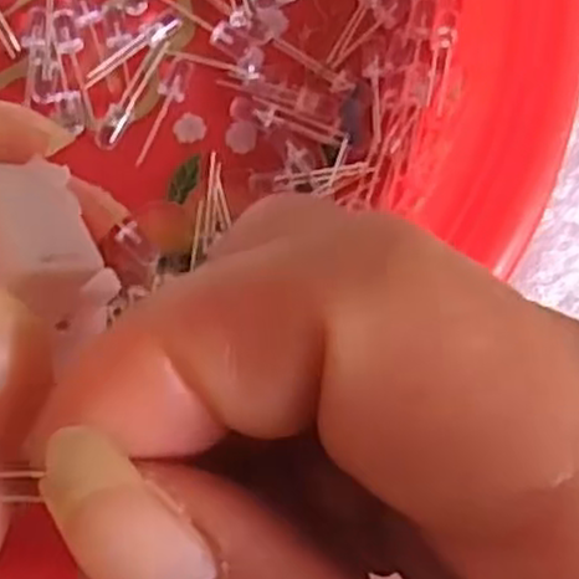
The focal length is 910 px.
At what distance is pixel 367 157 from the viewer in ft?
0.612

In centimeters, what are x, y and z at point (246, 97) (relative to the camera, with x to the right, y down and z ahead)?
(-0.9, -4.0, 18.4)

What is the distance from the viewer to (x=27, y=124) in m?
0.111

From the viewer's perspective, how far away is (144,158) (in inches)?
7.16

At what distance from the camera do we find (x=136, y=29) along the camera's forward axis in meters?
0.183

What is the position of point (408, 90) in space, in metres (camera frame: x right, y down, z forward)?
(0.024, -0.041, 0.186)

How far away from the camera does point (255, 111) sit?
7.21 inches

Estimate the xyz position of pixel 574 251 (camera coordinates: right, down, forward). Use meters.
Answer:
(0.058, -0.009, 0.195)

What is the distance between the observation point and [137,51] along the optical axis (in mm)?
183

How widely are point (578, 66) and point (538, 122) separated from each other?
0.045 ft

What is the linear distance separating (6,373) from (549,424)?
5.4cm

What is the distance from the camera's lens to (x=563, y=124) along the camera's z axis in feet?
0.548

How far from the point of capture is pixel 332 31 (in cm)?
19.0

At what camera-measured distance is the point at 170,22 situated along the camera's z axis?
0.606ft
